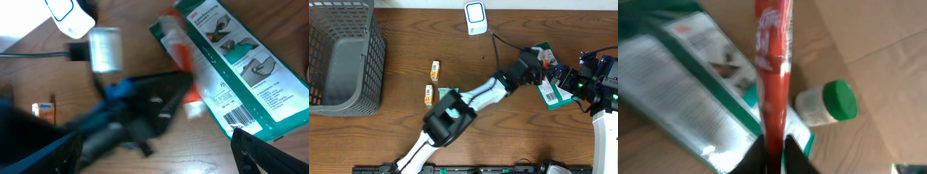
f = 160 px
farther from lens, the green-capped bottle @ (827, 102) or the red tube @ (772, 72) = green-capped bottle
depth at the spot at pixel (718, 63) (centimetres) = 19.4
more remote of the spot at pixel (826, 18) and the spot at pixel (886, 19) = spot at pixel (826, 18)
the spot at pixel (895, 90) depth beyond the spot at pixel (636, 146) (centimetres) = 35.1
